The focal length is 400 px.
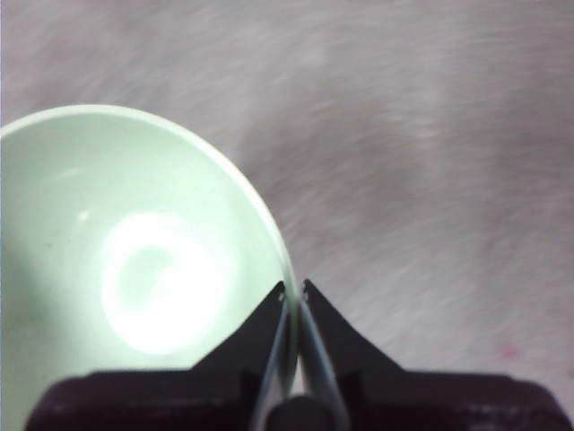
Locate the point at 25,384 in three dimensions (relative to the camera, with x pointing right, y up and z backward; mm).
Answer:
(-101, -64, -152)

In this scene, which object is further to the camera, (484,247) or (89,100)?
(89,100)

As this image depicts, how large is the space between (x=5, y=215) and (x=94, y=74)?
0.232m

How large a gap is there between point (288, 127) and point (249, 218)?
161 mm

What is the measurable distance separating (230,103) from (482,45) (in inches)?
7.46

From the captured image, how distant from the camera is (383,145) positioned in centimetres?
28.7

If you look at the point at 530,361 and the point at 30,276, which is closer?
the point at 30,276

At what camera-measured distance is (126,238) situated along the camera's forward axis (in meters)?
0.174

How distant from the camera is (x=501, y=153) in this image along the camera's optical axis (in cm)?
27.4

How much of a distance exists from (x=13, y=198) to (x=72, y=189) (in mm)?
20

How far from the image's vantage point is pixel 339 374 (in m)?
0.076

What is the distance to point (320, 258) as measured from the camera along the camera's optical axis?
0.279m

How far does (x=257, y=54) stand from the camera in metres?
0.318

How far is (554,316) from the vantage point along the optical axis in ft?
0.823

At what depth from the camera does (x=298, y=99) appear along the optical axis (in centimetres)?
30.5

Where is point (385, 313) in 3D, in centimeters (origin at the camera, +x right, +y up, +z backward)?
(6.0, -6.6, -26.6)

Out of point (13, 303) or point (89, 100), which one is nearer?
point (13, 303)
